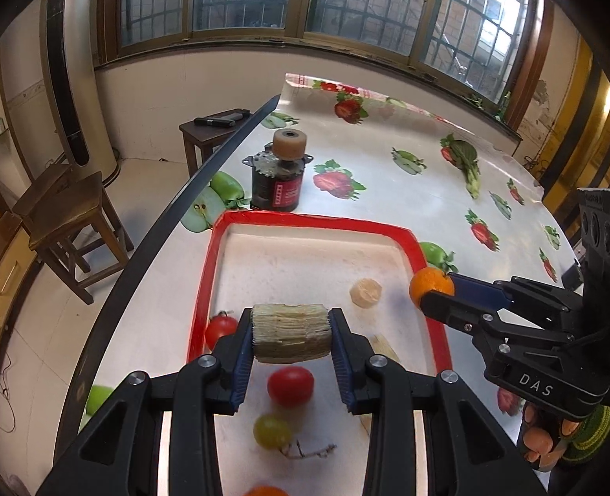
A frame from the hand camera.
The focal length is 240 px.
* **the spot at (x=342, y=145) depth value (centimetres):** 41
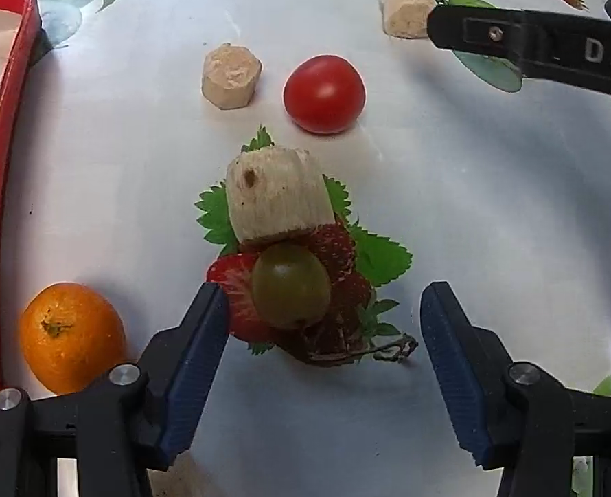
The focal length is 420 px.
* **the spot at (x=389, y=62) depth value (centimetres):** 20
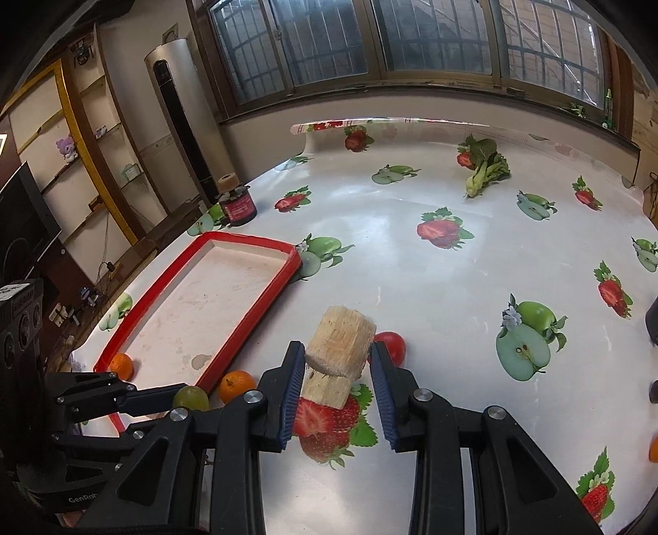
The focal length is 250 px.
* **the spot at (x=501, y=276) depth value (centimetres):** 24
